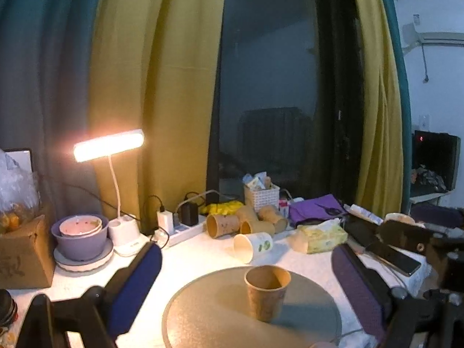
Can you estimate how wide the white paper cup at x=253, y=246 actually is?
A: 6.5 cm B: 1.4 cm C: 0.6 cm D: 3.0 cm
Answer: A: 6.5 cm
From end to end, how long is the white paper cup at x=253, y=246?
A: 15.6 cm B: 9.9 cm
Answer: B: 9.9 cm
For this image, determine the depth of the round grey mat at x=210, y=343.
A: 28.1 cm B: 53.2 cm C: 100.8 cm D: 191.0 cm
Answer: A: 28.1 cm
